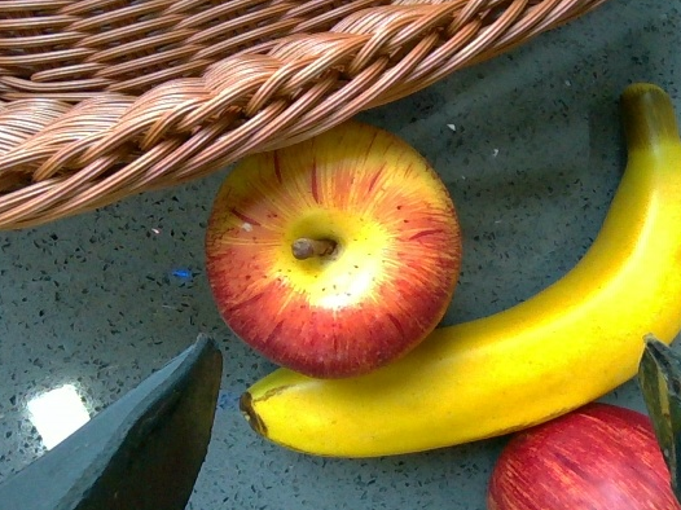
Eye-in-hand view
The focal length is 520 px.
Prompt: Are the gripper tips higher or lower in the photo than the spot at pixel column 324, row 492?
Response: higher

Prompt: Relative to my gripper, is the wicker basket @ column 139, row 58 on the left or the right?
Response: left

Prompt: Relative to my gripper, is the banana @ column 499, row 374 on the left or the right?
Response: right

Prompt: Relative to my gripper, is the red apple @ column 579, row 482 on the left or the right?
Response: right

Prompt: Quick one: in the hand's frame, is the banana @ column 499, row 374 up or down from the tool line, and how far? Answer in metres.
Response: down by 0.053 m

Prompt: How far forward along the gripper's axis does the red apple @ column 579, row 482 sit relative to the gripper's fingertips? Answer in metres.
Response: 0.023 m

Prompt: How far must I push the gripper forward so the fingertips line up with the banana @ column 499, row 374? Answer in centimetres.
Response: 5.0 cm

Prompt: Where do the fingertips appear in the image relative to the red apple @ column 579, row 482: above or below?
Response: above

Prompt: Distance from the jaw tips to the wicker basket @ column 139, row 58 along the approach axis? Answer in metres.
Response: 0.098 m

